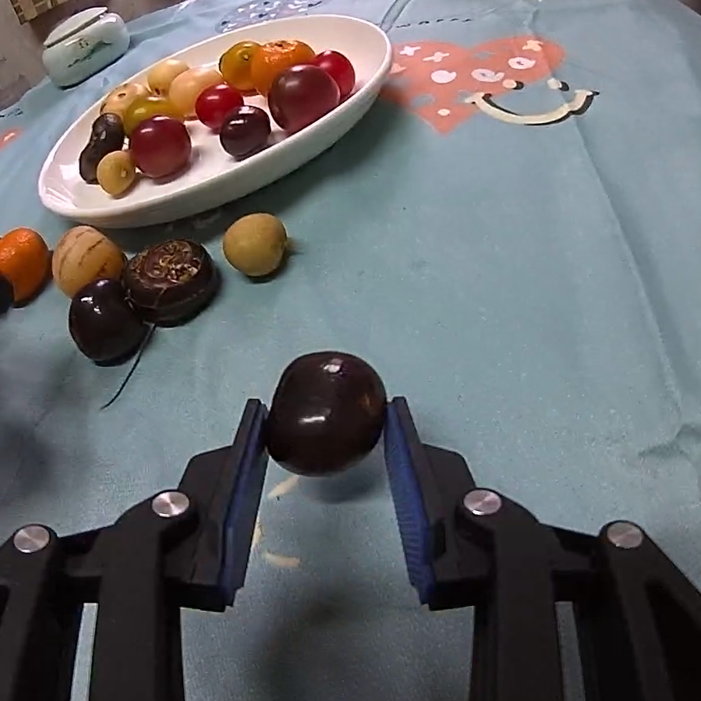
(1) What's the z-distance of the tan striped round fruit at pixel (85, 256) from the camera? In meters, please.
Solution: The depth is 0.200 meters.
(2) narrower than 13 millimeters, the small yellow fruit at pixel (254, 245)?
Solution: No.
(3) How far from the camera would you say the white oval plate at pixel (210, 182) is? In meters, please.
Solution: 0.209 meters.
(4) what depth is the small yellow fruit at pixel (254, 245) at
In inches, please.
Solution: Looks like 7.7 inches.
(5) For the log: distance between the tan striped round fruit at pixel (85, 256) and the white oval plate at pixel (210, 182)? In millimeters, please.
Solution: It's about 68 millimeters.
